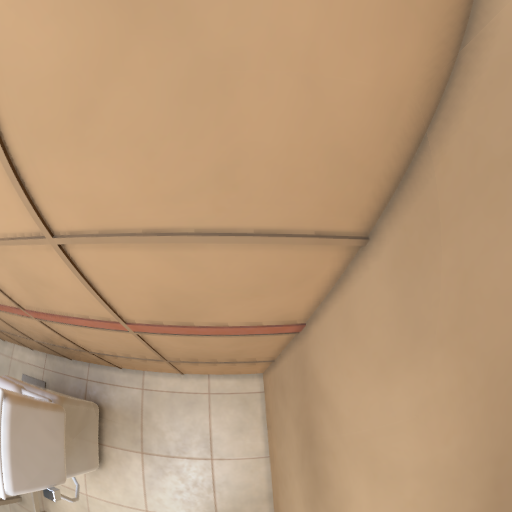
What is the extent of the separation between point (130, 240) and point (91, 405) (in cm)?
144.2

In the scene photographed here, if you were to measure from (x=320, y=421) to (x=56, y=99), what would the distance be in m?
0.767

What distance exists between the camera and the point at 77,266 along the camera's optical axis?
366mm

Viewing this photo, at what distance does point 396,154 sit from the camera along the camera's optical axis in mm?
232

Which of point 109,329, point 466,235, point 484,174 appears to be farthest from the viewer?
point 109,329

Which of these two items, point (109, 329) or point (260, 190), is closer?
point (260, 190)

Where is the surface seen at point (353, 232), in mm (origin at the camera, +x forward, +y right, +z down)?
(346, 152, -37)

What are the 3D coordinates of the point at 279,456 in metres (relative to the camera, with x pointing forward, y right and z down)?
(0.858, 0.115, 0.978)

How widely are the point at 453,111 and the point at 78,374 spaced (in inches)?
82.02

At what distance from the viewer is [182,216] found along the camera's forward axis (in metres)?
0.297

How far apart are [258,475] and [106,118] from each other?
1.709 meters

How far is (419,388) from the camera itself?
20.8 centimetres

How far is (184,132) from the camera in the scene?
0.672 ft

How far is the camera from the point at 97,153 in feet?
0.670

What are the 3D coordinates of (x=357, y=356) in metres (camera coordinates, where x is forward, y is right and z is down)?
(0.367, 0.180, 0.178)

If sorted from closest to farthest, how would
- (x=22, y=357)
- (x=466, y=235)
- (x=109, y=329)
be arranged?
(x=466, y=235) → (x=109, y=329) → (x=22, y=357)

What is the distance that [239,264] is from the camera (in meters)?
0.394

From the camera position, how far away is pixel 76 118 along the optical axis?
16.5 centimetres

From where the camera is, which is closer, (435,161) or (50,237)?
(435,161)

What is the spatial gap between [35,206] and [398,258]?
0.530 m

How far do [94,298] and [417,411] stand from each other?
2.156 feet

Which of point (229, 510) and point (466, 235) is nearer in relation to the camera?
point (466, 235)

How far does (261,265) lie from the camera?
40.1 cm
